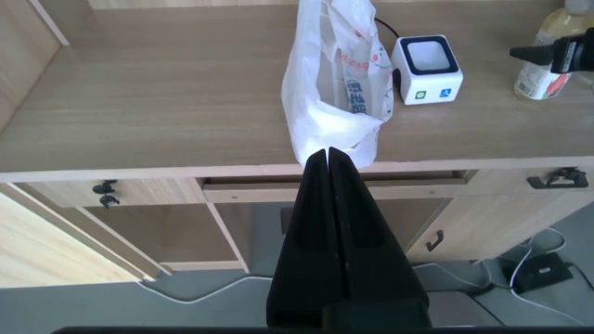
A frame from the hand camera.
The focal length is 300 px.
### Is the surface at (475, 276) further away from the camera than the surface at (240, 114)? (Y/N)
Y

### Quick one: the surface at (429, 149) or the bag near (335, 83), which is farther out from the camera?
the bag near (335, 83)

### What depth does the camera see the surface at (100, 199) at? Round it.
0.56 metres

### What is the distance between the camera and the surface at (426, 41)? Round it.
0.57 metres

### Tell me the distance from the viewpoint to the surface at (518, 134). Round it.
0.53 metres

